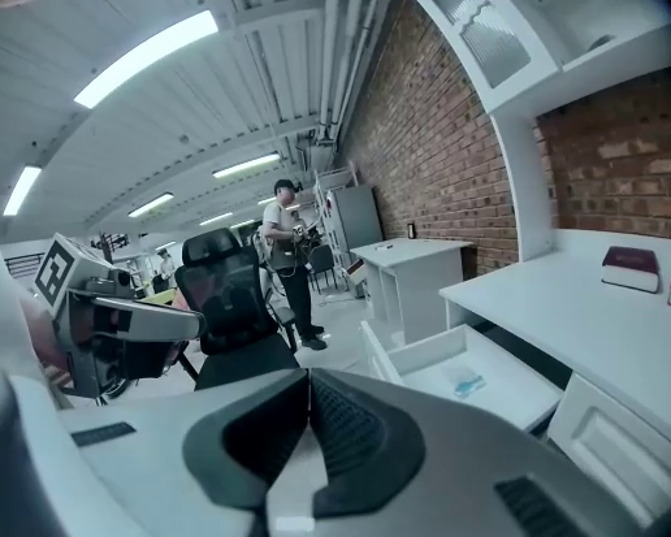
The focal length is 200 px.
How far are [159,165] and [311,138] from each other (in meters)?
2.70

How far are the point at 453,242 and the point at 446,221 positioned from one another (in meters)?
0.19

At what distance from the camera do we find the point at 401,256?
1.22m

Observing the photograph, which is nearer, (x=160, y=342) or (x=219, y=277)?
(x=160, y=342)

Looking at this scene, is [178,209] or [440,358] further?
[178,209]

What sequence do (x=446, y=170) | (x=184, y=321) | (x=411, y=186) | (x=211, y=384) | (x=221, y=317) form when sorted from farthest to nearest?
1. (x=411, y=186)
2. (x=446, y=170)
3. (x=221, y=317)
4. (x=211, y=384)
5. (x=184, y=321)

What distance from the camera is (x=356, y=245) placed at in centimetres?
257.7

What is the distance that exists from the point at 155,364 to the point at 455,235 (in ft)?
5.22

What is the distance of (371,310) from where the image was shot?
2337mm

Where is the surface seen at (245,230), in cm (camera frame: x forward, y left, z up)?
(371.4, 184.5, 78.4)

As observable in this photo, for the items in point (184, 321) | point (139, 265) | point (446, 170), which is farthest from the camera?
point (139, 265)

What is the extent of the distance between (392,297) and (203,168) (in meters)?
3.73

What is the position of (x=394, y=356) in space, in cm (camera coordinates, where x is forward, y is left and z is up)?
(51.8, -16.9, -24.5)

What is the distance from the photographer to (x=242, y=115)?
6.717ft

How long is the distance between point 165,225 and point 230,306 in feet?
13.32

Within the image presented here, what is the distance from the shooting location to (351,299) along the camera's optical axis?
2.81 m

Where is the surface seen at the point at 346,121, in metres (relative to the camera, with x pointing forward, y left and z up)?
(2.596, -0.224, 2.238)

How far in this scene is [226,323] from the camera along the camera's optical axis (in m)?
1.00

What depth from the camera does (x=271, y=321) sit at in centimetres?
112.5

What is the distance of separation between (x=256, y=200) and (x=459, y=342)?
4130 mm

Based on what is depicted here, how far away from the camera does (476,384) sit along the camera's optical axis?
39.8 centimetres

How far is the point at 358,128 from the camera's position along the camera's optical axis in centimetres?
230.6

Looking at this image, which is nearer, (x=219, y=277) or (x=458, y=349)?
(x=458, y=349)
